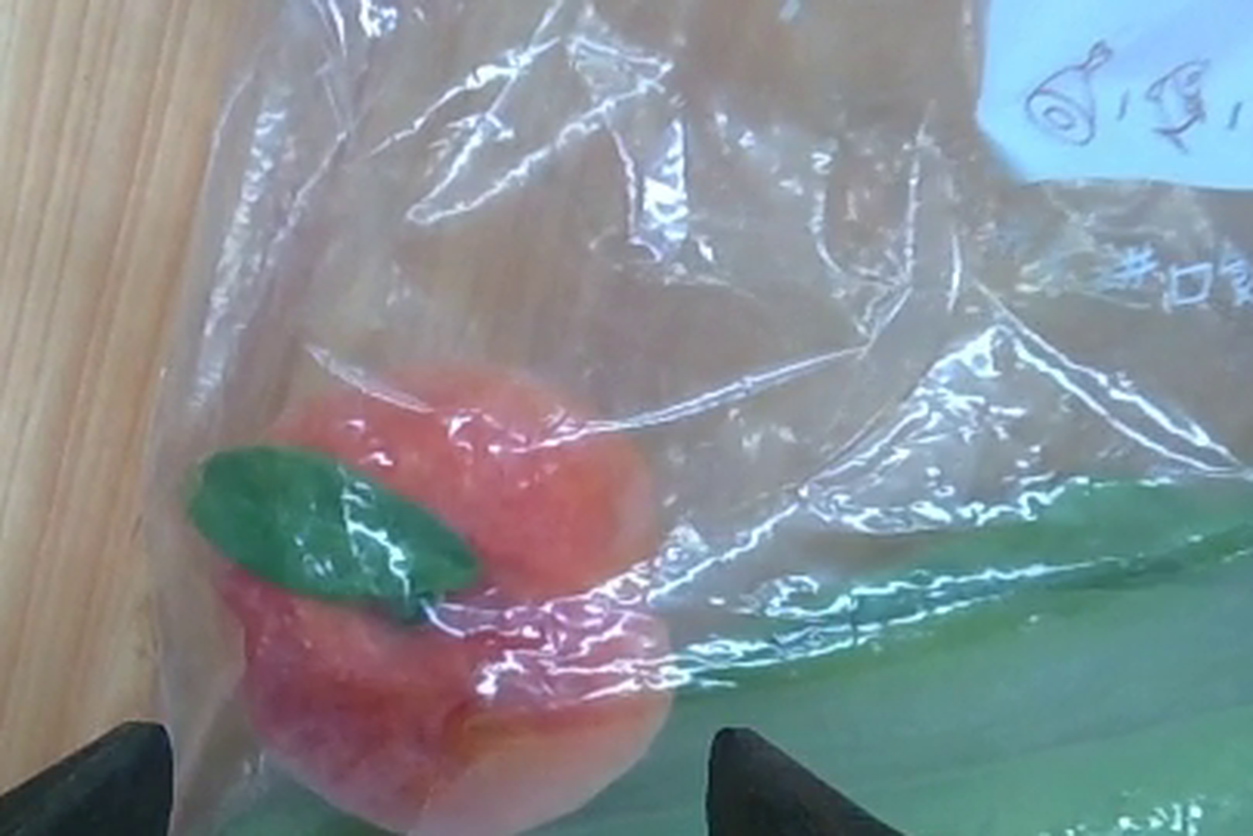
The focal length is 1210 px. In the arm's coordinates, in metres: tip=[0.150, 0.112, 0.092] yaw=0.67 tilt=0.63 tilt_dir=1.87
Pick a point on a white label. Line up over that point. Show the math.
White label: pixel (1214, 26)
Where the gripper would land: (411, 716)
Offset right in the picture: about 0.100 m
Offset up in the picture: about 0.088 m
Picture right, in the arm's axes = (cos(yaw), sin(yaw)) = (cos(0.67), sin(0.67)) = (0.784, 0.621)
Picture up, in the arm's axes = (-sin(yaw), cos(yaw)) = (-0.621, 0.784)
Move = offset right * picture right + offset up * picture up = 0.100 * (0.784, 0.621) + 0.088 * (-0.621, 0.784) = (0.024, 0.131) m
Target = tip + move = (0.150, 0.112) + (0.024, 0.131) = (0.174, 0.243) m
Length of the move = sqrt(0.024^2 + 0.131^2) = 0.133 m
Lined up before moving (within 0.02 m)? 0.133 >= 0.02, so no
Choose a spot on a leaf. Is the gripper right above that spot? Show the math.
Leaf: pixel (314, 527)
Where the gripper would land: (411, 716)
Offset right in the picture: about -0.011 m
Offset up in the picture: about 0.024 m
Picture right, in the arm's axes = (cos(yaw), sin(yaw)) = (cos(0.67), sin(0.67)) = (0.784, 0.621)
Picture up, in the arm's axes = (-sin(yaw), cos(yaw)) = (-0.621, 0.784)
Move = offset right * picture right + offset up * picture up = -0.011 * (0.784, 0.621) + 0.024 * (-0.621, 0.784) = (-0.024, 0.012) m
Target = tip + move = (0.150, 0.112) + (-0.024, 0.012) = (0.126, 0.124) m
Length of the move = sqrt((-0.024)^2 + 0.012^2) = 0.027 m
Lined up (within 0.02 m)? 0.027 >= 0.02, so no
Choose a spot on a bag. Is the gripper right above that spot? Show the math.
Bag: pixel (994, 413)
Where the gripper would land: (411, 716)
Offset right in the picture: about 0.082 m
Offset up in the picture: about 0.038 m
Picture right, in the arm's axes = (cos(yaw), sin(yaw)) = (cos(0.67), sin(0.67)) = (0.784, 0.621)
Picture up, in the arm's axes = (-sin(yaw), cos(yaw)) = (-0.621, 0.784)
Move = offset right * picture right + offset up * picture up = 0.082 * (0.784, 0.621) + 0.038 * (-0.621, 0.784) = (0.041, 0.081) m
Target = tip + move = (0.150, 0.112) + (0.041, 0.081) = (0.191, 0.193) m
Length of the move = sqrt(0.041^2 + 0.081^2) = 0.091 m
Lined up (within 0.02 m)? 0.091 >= 0.02, so no
